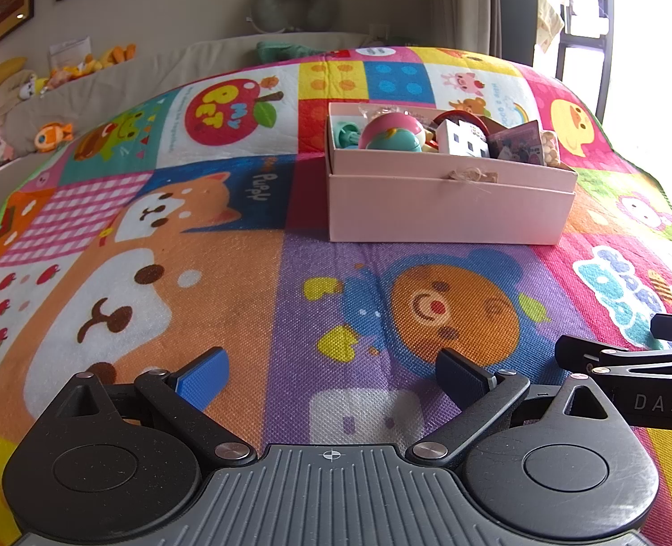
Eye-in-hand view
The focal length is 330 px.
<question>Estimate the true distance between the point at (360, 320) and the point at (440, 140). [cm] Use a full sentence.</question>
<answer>Measured point to point, the point at (360, 320) and the point at (440, 140) are 16.3 centimeters apart.</answer>
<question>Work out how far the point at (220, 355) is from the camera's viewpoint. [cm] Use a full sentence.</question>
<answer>From the viewpoint of this photo, the point at (220, 355) is 13.4 centimeters away.</answer>
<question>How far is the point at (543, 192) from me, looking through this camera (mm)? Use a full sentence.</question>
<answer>The point at (543, 192) lies at roughly 216 millimeters from the camera.</answer>
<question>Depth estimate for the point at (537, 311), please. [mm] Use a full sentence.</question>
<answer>Relative to the camera, the point at (537, 311) sits at a depth of 186 millimeters.</answer>
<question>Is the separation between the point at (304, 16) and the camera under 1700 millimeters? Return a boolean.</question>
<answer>True</answer>
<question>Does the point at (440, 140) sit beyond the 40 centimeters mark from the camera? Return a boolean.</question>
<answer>False</answer>
